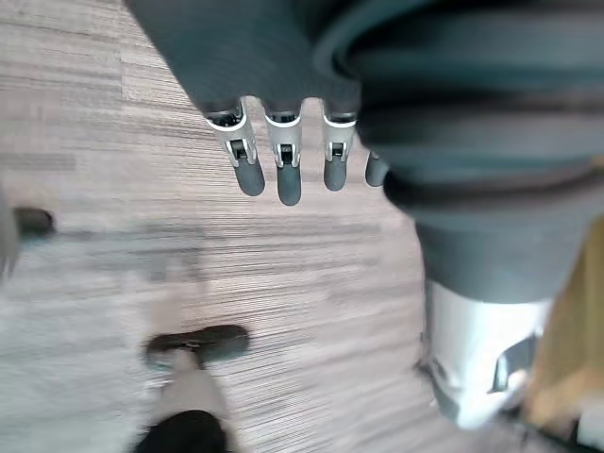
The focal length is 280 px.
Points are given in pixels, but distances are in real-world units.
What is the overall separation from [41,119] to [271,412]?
0.665 meters

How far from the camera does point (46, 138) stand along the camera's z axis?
1.425 ft

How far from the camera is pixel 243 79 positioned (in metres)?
0.076

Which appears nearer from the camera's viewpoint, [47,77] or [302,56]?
[302,56]

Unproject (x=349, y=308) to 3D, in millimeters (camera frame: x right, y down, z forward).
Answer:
(96, 177, 680)

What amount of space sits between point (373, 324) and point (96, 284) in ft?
1.909

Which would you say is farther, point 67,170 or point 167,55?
point 67,170

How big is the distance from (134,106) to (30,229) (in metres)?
0.246

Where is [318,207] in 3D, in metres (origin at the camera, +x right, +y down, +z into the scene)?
(0.020, -0.061, 0.640)

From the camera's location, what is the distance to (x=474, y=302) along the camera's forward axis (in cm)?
6.2

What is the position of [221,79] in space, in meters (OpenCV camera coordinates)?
(-0.024, -0.042, 0.077)

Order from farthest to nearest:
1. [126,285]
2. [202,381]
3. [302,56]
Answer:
[126,285] > [202,381] > [302,56]

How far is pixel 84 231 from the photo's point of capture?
461mm

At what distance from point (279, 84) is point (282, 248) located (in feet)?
1.756

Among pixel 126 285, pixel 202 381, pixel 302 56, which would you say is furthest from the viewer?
pixel 126 285

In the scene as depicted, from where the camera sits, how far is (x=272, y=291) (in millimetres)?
598

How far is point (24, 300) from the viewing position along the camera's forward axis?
43.5cm

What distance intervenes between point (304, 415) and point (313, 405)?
0.029 m

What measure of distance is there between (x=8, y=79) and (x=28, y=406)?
499 mm

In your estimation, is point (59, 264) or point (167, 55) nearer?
point (167, 55)

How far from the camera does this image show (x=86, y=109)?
1.487 feet

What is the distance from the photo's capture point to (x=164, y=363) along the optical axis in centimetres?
48.6

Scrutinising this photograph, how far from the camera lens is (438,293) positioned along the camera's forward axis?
6.8 centimetres
